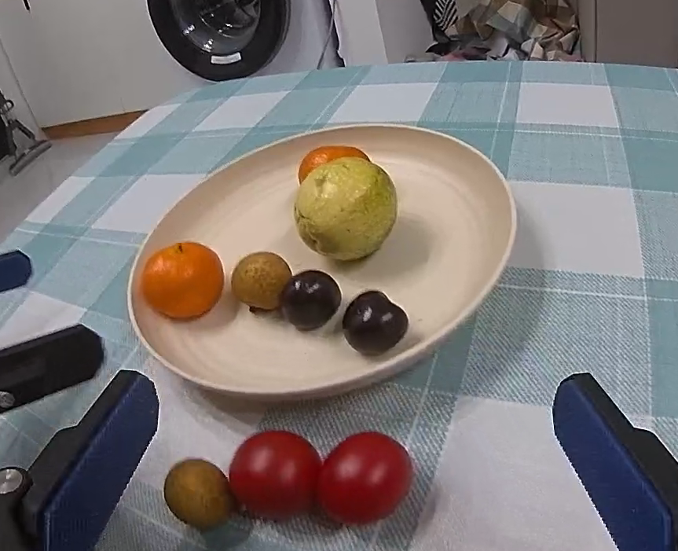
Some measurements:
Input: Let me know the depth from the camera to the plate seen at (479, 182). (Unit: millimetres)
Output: Depth: 239 mm.
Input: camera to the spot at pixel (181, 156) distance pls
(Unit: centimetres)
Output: 40.2 cm from the camera.
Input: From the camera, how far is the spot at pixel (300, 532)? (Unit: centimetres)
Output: That's 15.1 cm.
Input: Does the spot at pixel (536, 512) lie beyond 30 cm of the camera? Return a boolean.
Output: false
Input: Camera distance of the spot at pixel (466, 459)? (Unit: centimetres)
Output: Estimated at 15.7 cm.
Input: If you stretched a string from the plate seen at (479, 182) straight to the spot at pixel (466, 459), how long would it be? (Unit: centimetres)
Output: My estimate is 14.2 cm.
